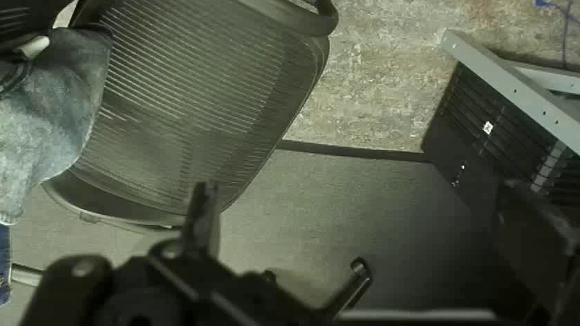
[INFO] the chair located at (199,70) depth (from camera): 93 centimetres.
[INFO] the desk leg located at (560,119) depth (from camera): 104 centimetres.
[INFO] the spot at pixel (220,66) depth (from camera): 93 centimetres.
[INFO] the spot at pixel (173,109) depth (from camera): 96 centimetres.
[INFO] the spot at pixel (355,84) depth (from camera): 150 centimetres.
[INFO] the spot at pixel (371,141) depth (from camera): 163 centimetres.
